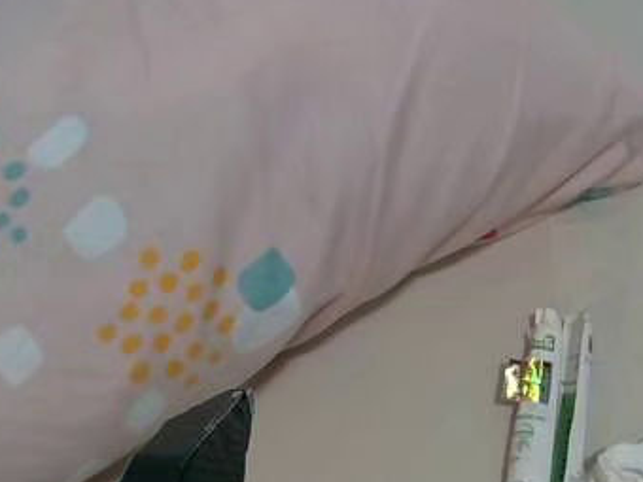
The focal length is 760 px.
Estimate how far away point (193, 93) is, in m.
0.287
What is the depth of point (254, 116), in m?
0.290
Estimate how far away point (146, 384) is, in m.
0.279
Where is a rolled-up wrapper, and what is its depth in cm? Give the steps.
Position in the image: (538, 450)
Opposite edges: (507, 451), (584, 455)
Apparent size = √((584 - 507)² + (455 - 451)²) = 77 px
True size ≈ 3.5 cm
Distance = focal length · true size / apparent size = 760 · 3.5 / 77 = 34.5 cm
